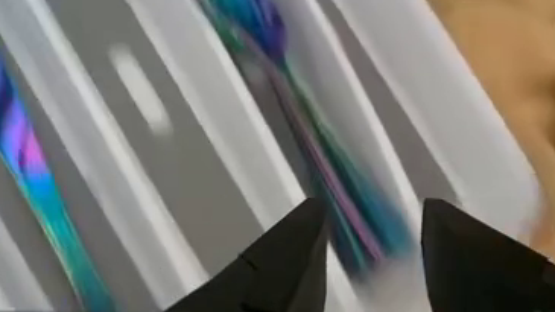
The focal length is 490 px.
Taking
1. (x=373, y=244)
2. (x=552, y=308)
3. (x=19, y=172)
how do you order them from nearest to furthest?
(x=552, y=308) < (x=19, y=172) < (x=373, y=244)

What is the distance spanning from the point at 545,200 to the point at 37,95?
0.263 meters

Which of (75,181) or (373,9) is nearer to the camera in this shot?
(75,181)

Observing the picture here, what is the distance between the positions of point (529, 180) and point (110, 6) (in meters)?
0.238

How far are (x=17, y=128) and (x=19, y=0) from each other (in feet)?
0.192

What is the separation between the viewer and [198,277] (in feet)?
0.725

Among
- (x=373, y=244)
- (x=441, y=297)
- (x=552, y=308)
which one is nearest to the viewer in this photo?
(x=552, y=308)

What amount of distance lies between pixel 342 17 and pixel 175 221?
0.554 feet

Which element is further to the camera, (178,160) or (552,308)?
(178,160)

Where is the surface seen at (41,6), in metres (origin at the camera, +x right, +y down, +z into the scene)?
(-0.105, -0.067, 0.226)

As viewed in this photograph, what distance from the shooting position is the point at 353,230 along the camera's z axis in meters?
0.250

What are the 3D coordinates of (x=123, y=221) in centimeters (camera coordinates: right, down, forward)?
(-6.5, 2.8, 21.6)

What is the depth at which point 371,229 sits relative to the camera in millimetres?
254

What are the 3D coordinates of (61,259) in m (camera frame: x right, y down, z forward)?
(-0.086, 0.041, 0.205)

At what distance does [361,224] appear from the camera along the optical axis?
252 millimetres

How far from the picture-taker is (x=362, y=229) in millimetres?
251

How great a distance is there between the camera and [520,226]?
252 millimetres

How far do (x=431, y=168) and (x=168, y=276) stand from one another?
0.169m

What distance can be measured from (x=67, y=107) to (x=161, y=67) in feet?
0.158

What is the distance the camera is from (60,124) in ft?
0.718

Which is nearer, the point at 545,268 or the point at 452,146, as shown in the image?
the point at 545,268

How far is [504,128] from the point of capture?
267mm

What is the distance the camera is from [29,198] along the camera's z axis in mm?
207
